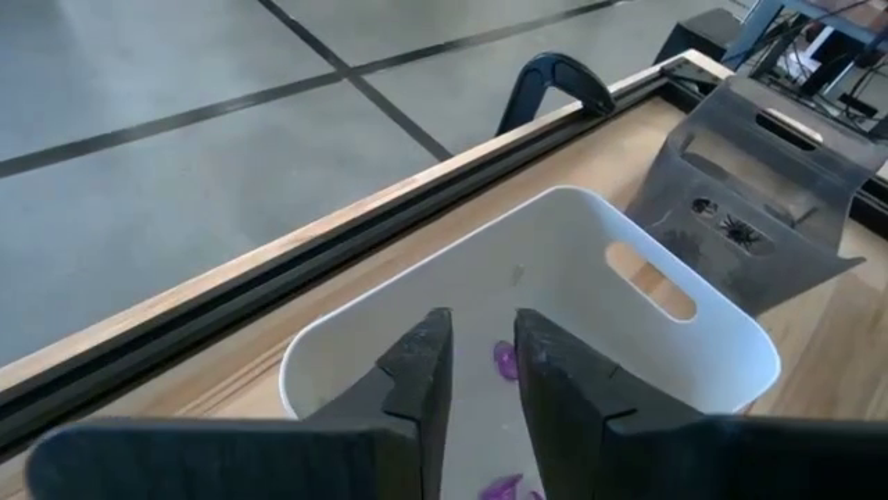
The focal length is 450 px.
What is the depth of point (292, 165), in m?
1.555
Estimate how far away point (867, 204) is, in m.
0.446
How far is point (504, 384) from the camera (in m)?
0.253
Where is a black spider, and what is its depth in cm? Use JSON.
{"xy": [738, 229], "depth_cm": 29.5}
